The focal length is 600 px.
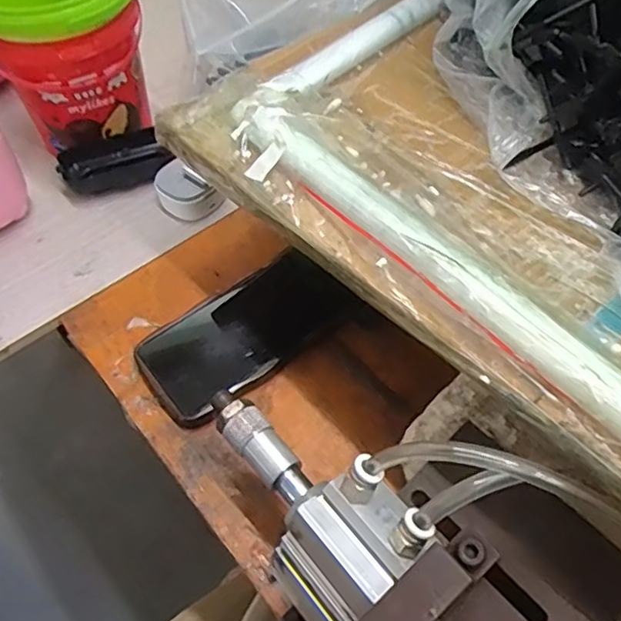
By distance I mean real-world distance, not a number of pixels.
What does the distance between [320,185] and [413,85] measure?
0.119m

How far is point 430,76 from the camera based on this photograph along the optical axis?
391mm

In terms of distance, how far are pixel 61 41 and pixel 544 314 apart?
40.7 cm

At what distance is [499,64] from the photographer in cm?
33.5

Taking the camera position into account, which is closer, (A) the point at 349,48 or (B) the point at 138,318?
(A) the point at 349,48

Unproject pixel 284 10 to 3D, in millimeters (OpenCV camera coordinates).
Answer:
(-19, -221, 437)

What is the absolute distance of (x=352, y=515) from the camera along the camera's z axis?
0.277 meters

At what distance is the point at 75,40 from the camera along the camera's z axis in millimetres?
460

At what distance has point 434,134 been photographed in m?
0.359

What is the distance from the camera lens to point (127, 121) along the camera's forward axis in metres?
0.550

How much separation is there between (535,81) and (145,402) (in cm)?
32.2

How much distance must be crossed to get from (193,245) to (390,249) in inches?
9.68

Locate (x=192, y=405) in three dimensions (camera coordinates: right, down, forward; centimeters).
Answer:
(-7.9, 6.4, 40.6)

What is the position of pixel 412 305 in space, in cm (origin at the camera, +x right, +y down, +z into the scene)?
(4.8, -0.2, 28.6)

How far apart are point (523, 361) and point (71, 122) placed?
44.5 cm

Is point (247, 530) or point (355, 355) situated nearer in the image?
point (247, 530)

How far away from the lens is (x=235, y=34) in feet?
1.480

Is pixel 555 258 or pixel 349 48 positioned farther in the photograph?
pixel 349 48

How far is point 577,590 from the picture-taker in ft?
0.947

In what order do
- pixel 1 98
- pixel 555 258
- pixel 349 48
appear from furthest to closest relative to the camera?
pixel 1 98
pixel 349 48
pixel 555 258

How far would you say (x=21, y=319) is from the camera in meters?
0.465

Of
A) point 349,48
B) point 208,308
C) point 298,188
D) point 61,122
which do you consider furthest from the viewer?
point 61,122

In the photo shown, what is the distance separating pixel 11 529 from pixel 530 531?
3.459ft
